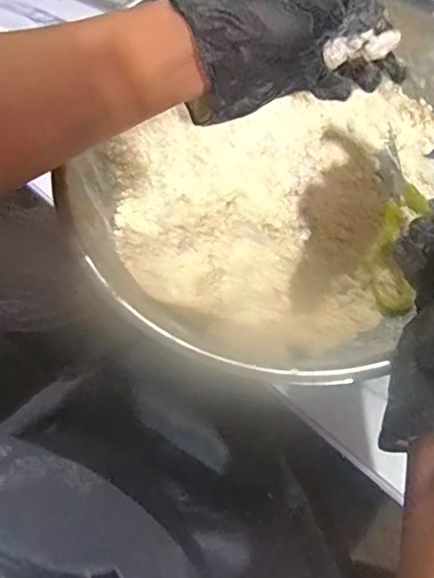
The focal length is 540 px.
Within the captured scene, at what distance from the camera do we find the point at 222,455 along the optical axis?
48.1 cm

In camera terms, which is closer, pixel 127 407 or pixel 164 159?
pixel 164 159

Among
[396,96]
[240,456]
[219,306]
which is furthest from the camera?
[240,456]

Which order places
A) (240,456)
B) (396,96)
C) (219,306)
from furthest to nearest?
(240,456)
(396,96)
(219,306)

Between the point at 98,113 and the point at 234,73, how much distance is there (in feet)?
0.265

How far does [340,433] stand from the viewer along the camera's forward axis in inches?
15.71

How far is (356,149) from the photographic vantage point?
0.411m

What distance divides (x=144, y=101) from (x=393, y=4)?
0.218m

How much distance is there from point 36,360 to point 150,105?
0.889 feet

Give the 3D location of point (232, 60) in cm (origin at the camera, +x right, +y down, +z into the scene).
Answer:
(0.9, -13.0, 30.3)

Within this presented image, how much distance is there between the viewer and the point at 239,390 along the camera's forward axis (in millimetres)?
482

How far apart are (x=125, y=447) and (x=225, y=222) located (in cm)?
22.8

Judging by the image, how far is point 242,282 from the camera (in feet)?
1.266

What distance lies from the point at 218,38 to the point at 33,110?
4.13 inches

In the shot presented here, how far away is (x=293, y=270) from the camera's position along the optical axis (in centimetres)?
41.2

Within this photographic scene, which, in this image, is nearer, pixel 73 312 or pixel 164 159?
pixel 164 159

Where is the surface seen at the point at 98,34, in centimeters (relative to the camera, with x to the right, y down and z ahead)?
(-6.0, -13.1, 28.1)

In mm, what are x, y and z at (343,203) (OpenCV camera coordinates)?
(102, -68, 423)

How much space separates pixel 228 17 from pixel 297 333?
8.04 inches

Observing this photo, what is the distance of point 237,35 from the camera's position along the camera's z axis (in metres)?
0.296

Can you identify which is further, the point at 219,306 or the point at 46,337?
the point at 46,337

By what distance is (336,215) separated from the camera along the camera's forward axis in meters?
0.425

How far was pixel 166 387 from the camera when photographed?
1.609 ft
